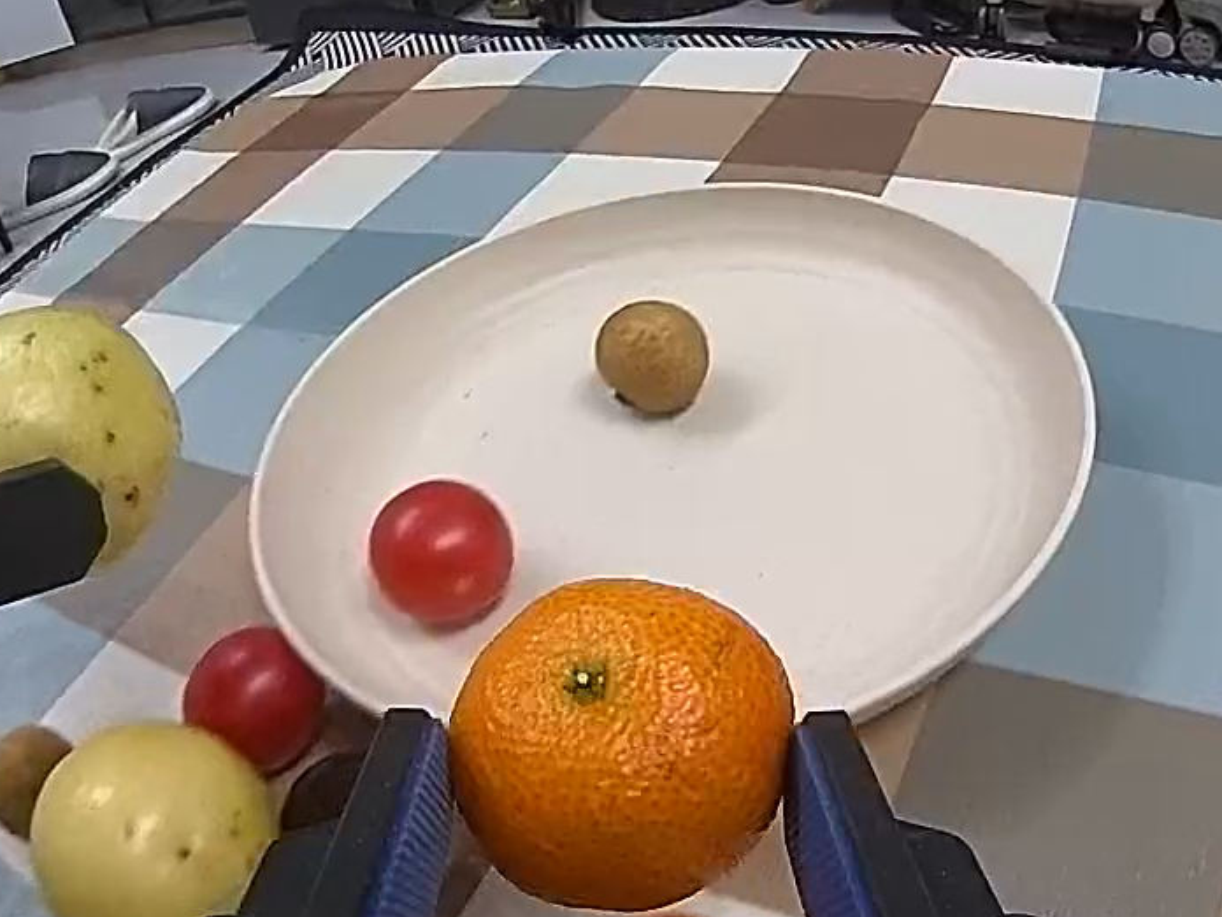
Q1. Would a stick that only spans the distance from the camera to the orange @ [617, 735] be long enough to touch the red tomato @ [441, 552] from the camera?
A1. No.

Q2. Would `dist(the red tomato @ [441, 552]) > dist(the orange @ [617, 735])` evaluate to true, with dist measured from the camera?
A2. Yes.

